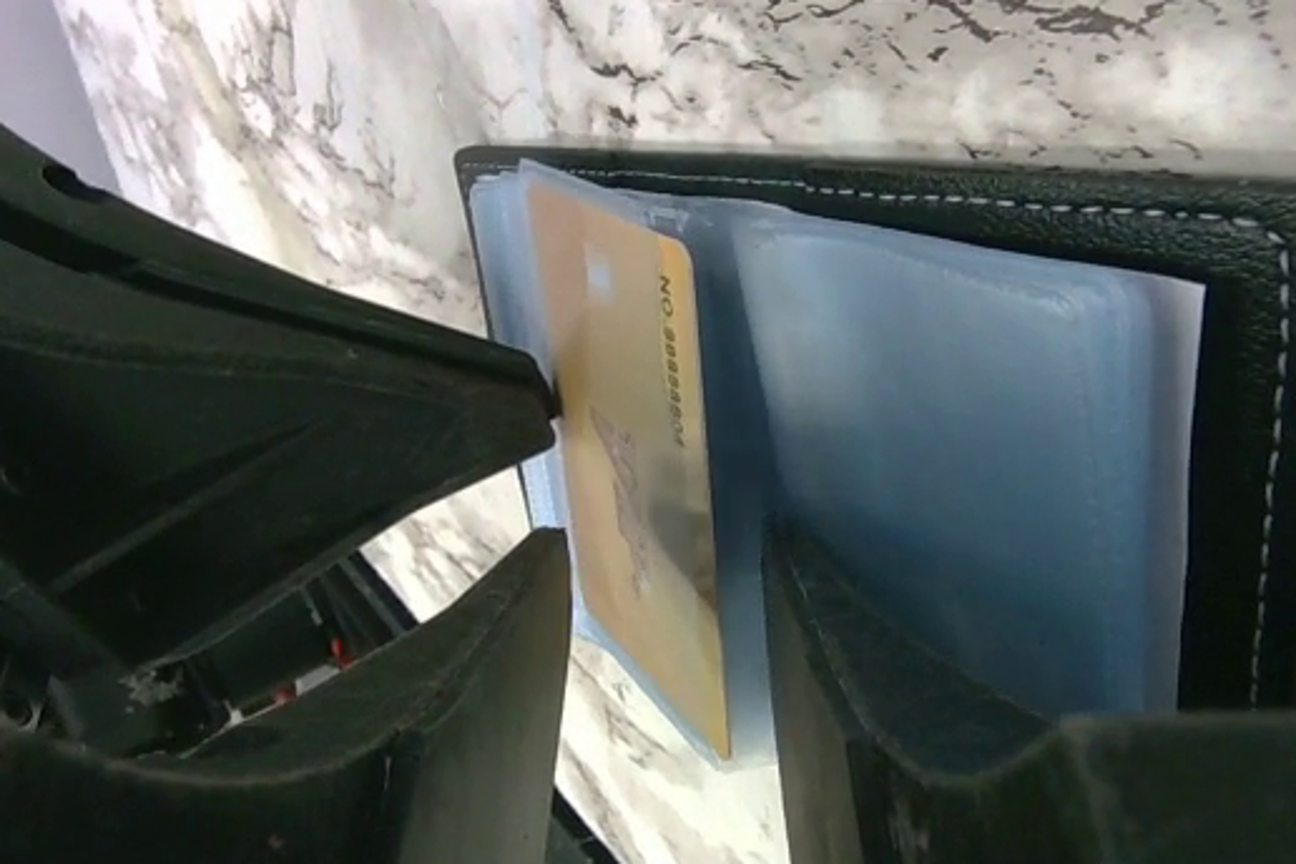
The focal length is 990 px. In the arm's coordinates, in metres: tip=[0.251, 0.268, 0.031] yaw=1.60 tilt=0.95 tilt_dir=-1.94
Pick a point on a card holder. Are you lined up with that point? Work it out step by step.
Card holder: at (1264, 247)
Where the gripper would land if it went straight down: (674, 540)
Offset right in the picture ≈ 0.066 m
Offset up in the picture ≈ 0.064 m
Picture right, in the arm's axes = (cos(yaw), sin(yaw)) = (cos(1.60), sin(1.60)) = (-0.029, 1.000)
Picture up, in the arm's axes = (-sin(yaw), cos(yaw)) = (-1.000, -0.029)
Move = offset right × picture right + offset up × picture up = 0.066 × (-0.029, 1.000) + 0.064 × (-1.000, -0.029) = (-0.066, 0.064) m
New position = tip + move = (0.251, 0.268) + (-0.066, 0.064) = (0.185, 0.332) m
Length of the move = √((-0.066)² + 0.064²) = 0.092 m
Lined up (within 0.02 m)? 0.092 ≥ 0.02, so no
